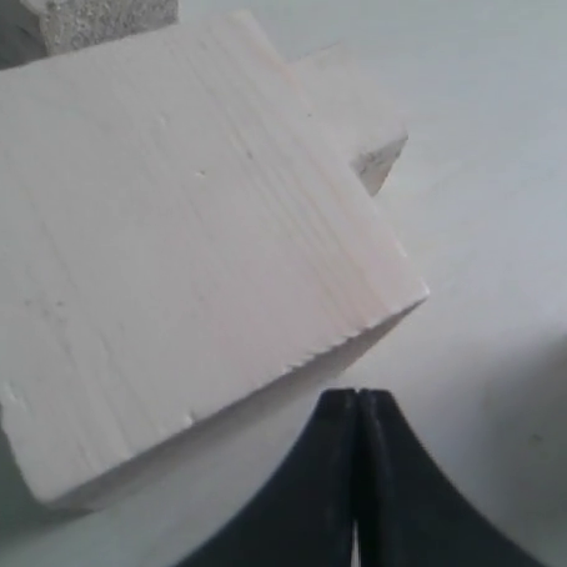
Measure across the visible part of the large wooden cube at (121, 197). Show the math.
Actual span ≈ 7.8 cm
Opposite edges: (46, 60), (235, 402)
Span in pixels = √((235 - 46)² + (402 - 60)²) = 391 px
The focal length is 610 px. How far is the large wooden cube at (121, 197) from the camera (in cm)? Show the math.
Distance from the camera = focal length · actual span / span in pixels = 610 · 7.8 / 391 = 12.2 cm
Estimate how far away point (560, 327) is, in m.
0.223
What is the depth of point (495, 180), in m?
0.240
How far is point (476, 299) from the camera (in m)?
0.219
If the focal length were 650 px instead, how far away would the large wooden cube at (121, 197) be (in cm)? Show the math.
Distance from the camera = focal length · actual span / span in pixels = 650 · 7.8 / 391 = 13.0 cm
